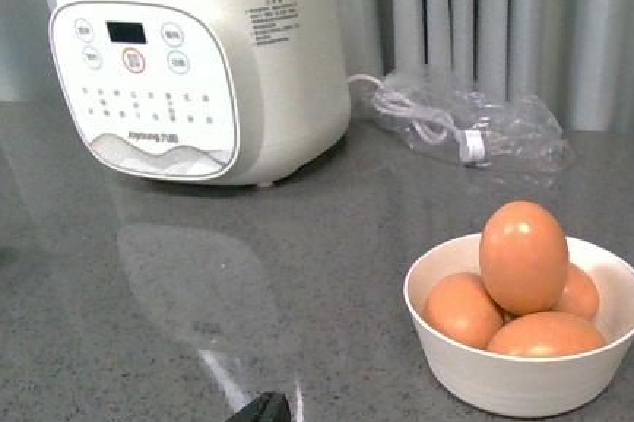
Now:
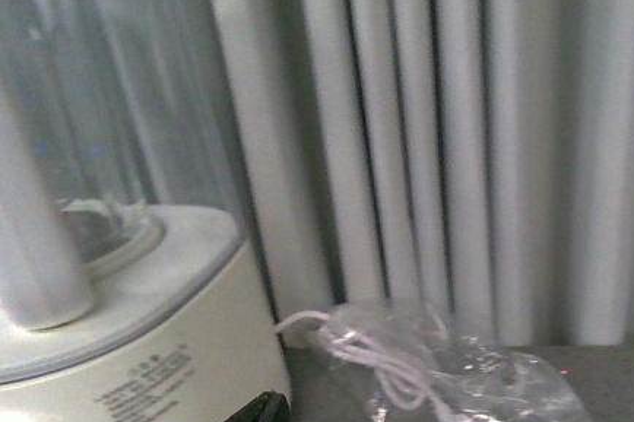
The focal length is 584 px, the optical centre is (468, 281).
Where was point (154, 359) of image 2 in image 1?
[279, 0]
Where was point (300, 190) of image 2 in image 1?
out of view
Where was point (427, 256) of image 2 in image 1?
[459, 37]
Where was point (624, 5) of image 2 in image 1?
out of view
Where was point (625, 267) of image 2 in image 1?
[613, 63]
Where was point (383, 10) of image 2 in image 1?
out of view
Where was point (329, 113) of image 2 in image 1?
out of view
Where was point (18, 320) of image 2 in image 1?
out of view
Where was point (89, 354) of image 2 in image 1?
out of view
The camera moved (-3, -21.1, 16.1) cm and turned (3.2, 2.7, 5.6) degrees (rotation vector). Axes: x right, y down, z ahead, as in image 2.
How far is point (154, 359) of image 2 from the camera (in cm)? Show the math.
In image 1: (279, 0)
Lens distortion: small
Without the rotation = (279, 0) rotated by (-3.2, -2.7, -5.6) degrees = (228, 55)
Shift in y = 55 - 359 = -304 px
Pixels from centre = 55 - 281 = -226 px
Depth = (focal length * move down - pixels from centre * move ahead) / shift = (584 * (-21.1) - (-226) * 16.1) / (-304) = (-12322.4 - (-3638.6)) / (-304) = -8683.8 / (-304) = 28.6 cm
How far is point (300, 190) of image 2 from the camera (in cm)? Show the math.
In image 1: out of view, so can't triangulate
Estimated depth: about 48.4 cm
